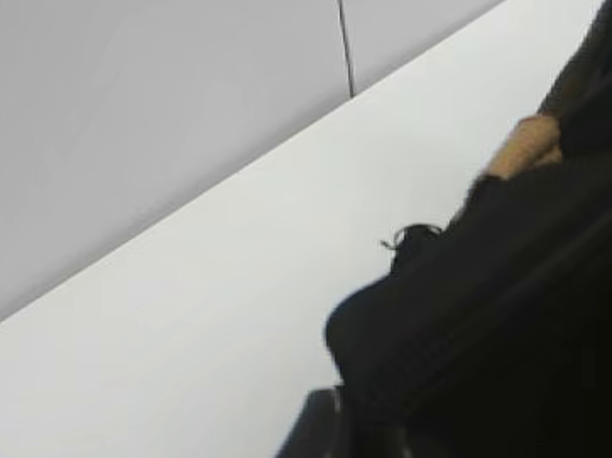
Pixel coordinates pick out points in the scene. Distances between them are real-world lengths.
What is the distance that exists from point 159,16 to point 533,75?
25.5 cm

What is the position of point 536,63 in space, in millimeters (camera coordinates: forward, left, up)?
(563, -158, 114)

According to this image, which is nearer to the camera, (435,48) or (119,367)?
(119,367)

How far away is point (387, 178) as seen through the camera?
501 millimetres

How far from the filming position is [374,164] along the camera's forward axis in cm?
51.3

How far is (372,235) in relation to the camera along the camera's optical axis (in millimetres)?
468

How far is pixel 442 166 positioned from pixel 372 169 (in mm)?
43

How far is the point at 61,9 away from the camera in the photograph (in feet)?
1.342

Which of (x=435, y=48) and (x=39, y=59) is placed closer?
(x=39, y=59)

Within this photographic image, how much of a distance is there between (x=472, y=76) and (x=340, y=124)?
0.098 metres

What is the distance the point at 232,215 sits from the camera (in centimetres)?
50.2

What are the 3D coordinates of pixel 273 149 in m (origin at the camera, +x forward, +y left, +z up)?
(0.544, 0.021, 0.052)

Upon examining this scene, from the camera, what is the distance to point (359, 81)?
1.881 ft

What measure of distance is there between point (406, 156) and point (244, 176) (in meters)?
0.103

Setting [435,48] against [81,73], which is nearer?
[81,73]

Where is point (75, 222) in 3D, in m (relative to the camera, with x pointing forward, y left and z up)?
(0.469, 0.128, 0.004)

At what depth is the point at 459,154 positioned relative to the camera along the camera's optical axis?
0.507 meters

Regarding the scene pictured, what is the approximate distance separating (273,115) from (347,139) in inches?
1.99

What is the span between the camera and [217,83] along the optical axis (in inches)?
19.34

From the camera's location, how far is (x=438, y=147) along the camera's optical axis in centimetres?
51.4

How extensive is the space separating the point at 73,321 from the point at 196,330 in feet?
0.238
